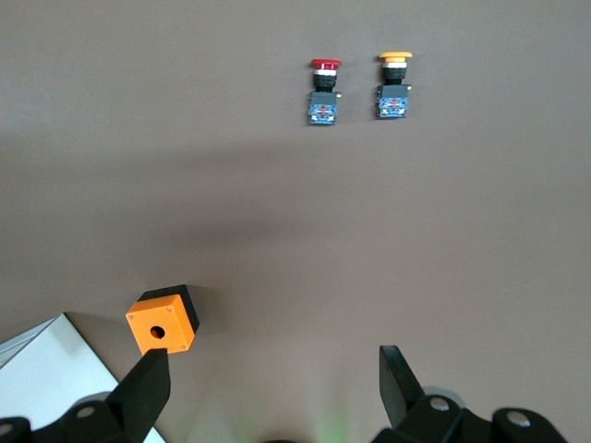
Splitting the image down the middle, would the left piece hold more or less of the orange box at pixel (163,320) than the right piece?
more
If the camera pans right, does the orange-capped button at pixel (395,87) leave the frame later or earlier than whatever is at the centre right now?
later
